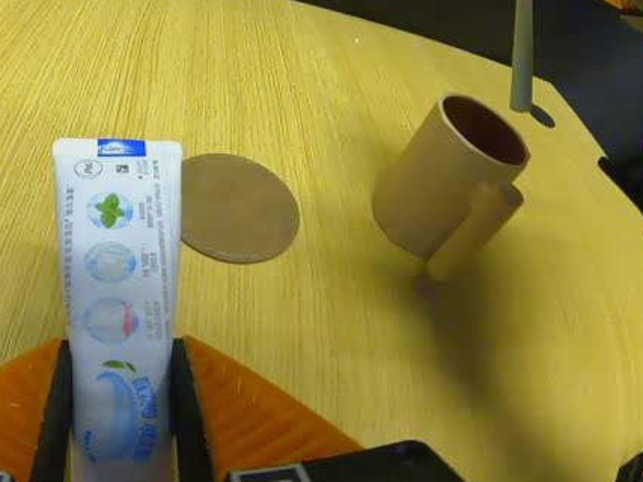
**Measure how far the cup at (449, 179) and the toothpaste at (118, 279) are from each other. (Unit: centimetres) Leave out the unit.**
23

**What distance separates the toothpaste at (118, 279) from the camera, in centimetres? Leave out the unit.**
12

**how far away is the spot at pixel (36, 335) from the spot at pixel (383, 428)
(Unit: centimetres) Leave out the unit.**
20

